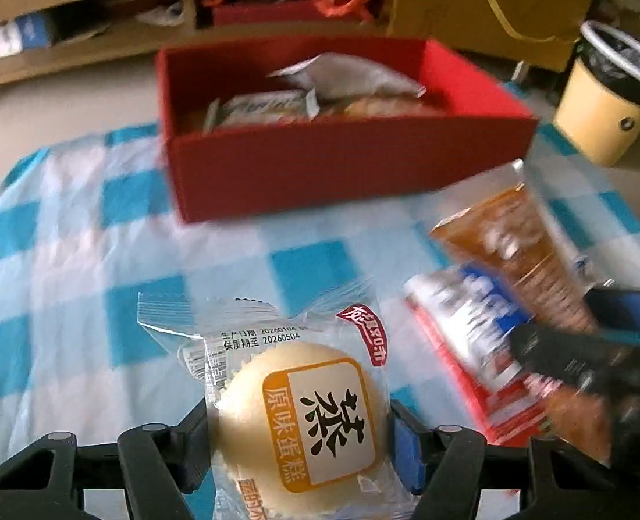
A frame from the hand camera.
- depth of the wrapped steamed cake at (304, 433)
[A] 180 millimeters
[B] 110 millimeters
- [B]
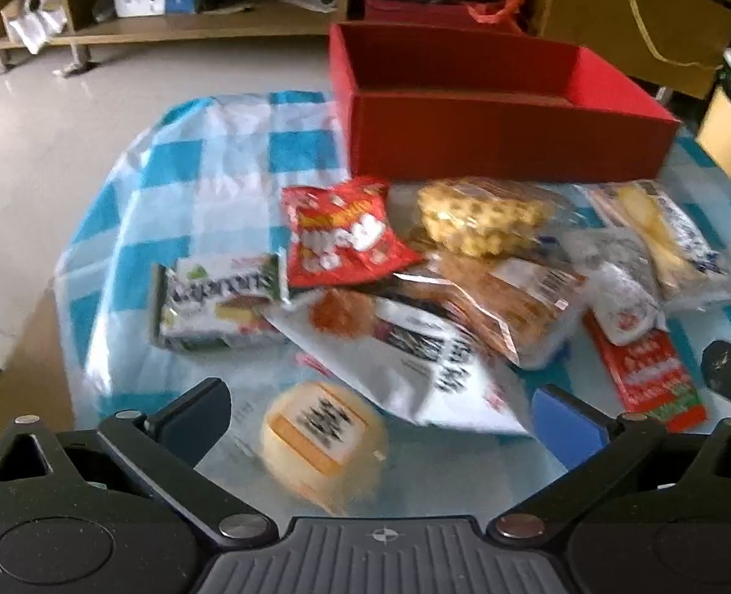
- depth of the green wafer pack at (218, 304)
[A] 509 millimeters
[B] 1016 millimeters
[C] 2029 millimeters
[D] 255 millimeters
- [D]
